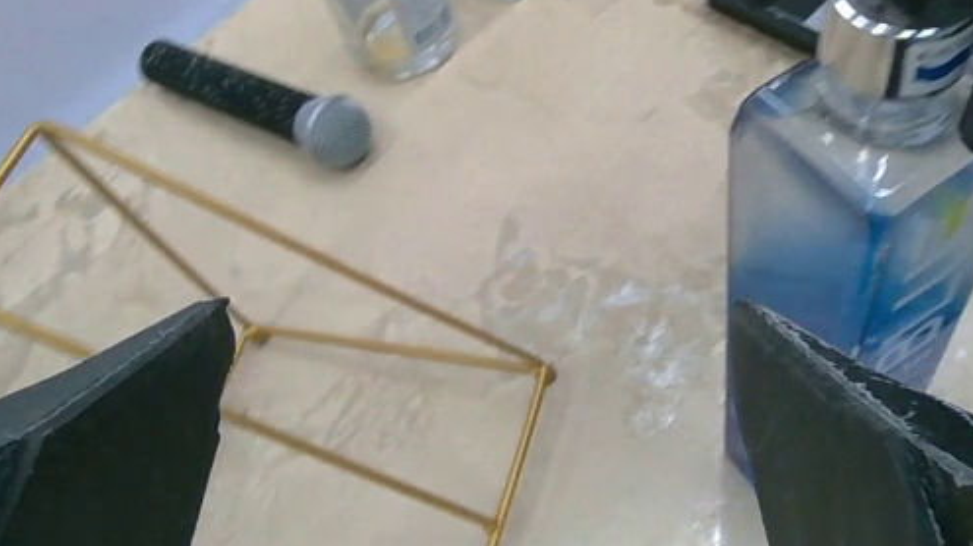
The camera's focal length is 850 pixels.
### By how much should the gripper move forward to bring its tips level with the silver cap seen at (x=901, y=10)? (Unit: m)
approximately 0.072 m

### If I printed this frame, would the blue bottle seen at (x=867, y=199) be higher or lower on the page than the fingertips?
higher

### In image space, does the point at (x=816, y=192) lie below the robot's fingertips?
no

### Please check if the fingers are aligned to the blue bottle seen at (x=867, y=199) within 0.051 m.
no

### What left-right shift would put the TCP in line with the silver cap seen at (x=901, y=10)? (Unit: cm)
right: 9.3 cm

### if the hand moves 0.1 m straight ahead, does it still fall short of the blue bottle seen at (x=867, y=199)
no

